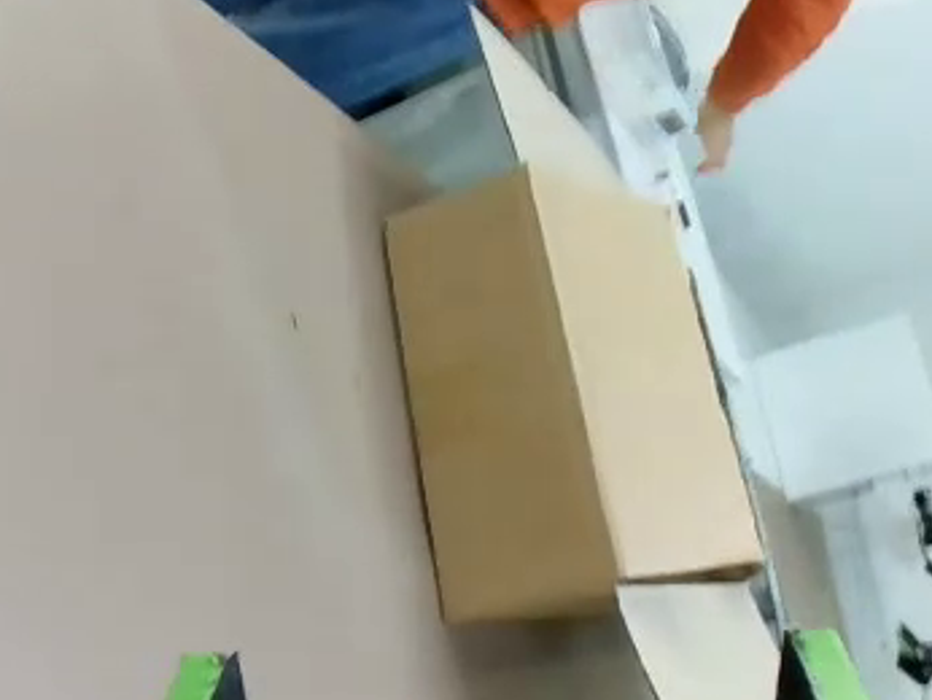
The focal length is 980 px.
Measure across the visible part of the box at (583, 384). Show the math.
Real size ≈ 18.2 cm
Opposite edges: (413, 413), (708, 364)
Size in pixels = √((708 − 413)² + (413 − 364)²) = 299 px
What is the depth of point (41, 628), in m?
0.29
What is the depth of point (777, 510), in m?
2.10
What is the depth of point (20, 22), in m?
0.36
